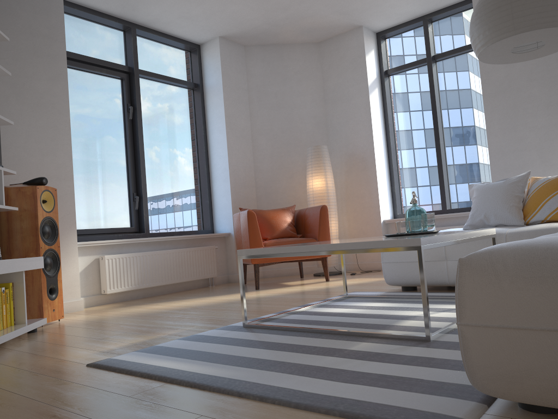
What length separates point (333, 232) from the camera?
5.69 metres

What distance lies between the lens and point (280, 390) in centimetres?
153

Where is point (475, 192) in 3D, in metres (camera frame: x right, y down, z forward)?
(1.66, -0.14, 4.08)

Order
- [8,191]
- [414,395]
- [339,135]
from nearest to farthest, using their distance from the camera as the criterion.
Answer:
[414,395]
[8,191]
[339,135]

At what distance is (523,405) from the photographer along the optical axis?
1.25 meters

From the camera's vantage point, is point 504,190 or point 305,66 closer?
point 504,190

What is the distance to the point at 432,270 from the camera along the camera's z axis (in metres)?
3.51

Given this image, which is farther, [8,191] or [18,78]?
[18,78]

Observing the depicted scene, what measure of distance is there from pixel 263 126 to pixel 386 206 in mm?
1856

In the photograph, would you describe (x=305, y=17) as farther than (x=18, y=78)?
Yes

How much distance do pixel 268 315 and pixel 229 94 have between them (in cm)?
360

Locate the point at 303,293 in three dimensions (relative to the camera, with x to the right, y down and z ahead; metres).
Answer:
(0.21, 0.72, 4.16)

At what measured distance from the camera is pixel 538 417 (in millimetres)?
1199

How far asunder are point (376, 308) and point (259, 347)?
1.05m

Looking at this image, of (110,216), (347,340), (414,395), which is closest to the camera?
(414,395)

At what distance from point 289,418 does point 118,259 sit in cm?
364

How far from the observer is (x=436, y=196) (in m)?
5.85

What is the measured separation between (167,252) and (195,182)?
49.1 inches

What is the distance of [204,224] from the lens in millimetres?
6027

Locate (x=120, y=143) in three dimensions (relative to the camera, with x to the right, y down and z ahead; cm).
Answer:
(-172, -72, 524)

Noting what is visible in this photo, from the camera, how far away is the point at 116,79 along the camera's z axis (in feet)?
17.3

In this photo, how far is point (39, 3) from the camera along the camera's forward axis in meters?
4.22

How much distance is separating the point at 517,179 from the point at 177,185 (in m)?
3.67
